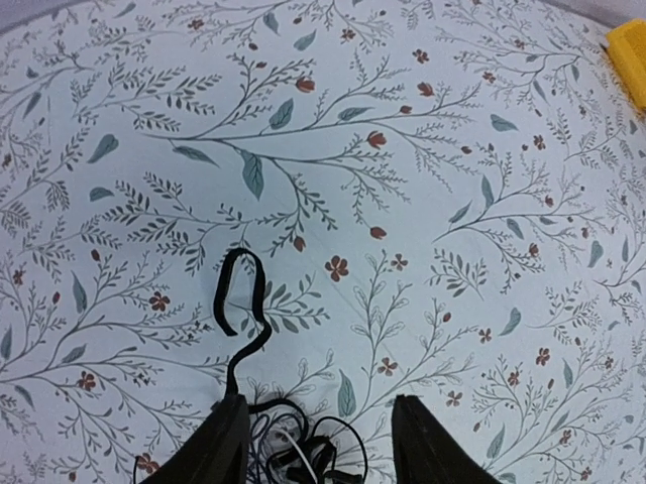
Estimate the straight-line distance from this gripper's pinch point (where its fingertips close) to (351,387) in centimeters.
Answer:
14.2

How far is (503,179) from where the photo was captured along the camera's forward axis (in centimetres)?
26.7

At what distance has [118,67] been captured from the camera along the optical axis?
0.251 meters

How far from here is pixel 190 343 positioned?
218 mm

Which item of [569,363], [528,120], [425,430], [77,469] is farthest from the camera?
[528,120]

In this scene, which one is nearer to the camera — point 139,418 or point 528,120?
point 139,418

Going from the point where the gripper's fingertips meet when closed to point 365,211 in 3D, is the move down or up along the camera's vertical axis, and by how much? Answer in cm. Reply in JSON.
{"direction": "up", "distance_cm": 7.1}

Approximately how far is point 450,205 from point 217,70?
8.73 inches

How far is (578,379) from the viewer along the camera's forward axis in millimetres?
242

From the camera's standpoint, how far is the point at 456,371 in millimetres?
233

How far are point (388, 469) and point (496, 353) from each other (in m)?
0.123

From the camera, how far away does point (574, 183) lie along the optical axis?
27.9 cm

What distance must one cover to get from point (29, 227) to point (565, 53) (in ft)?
1.995

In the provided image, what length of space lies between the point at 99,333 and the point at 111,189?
4.32 inches

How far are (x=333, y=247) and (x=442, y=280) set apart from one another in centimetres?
8.6

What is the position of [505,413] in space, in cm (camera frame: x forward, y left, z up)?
(23.0, -15.3, -14.6)

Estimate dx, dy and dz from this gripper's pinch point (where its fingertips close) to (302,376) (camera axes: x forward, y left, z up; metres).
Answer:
(0.129, 0.012, -0.043)

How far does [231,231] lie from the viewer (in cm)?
23.6

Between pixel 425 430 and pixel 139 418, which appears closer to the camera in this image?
pixel 425 430

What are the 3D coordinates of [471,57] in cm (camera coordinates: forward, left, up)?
(29.1, -15.3, 18.0)

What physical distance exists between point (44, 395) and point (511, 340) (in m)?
0.381

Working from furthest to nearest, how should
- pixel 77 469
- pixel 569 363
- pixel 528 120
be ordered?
pixel 528 120 > pixel 569 363 > pixel 77 469

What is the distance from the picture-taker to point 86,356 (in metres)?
0.206

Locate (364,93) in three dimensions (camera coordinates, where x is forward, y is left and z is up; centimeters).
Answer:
(26.8, -3.7, 12.0)

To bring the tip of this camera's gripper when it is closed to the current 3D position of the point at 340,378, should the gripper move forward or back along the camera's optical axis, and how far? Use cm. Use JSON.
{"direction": "forward", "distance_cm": 13.1}

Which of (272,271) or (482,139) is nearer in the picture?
(272,271)

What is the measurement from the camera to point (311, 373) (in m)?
0.223
